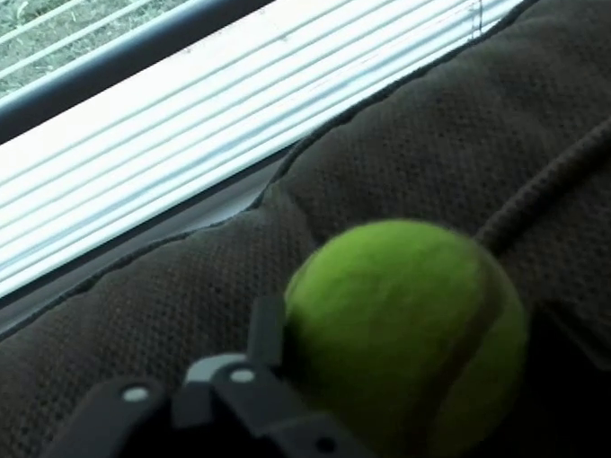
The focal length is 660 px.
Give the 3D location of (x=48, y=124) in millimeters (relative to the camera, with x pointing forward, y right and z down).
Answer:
(477, -186, -76)

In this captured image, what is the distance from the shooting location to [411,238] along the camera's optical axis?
15.2cm

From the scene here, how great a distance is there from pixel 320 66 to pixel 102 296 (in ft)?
1.217

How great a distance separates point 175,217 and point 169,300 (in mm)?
410

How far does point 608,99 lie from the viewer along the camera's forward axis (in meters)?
0.201

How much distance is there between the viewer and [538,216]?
0.180 metres

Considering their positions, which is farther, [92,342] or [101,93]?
[101,93]

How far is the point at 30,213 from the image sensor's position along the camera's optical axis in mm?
530

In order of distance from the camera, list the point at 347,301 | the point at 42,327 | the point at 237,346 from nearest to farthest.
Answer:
the point at 347,301 → the point at 237,346 → the point at 42,327

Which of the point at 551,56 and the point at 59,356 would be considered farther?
the point at 551,56

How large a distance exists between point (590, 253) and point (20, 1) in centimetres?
37.5

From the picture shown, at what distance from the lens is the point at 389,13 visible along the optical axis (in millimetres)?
538

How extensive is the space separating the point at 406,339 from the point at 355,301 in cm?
1.4

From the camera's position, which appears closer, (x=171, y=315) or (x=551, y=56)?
(x=171, y=315)

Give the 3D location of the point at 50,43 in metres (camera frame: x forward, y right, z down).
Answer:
(0.437, -0.168, -0.122)

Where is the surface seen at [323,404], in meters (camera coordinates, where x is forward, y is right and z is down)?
(0.143, 0.004, 0.039)

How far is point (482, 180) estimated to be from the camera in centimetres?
19.6

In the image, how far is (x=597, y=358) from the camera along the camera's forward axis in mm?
137

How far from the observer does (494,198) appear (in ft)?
0.625

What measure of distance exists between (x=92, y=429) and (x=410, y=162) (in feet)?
0.459

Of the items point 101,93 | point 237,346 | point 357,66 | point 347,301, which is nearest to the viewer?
point 347,301

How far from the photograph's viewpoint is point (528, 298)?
16.7cm

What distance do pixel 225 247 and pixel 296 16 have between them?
1.078 ft
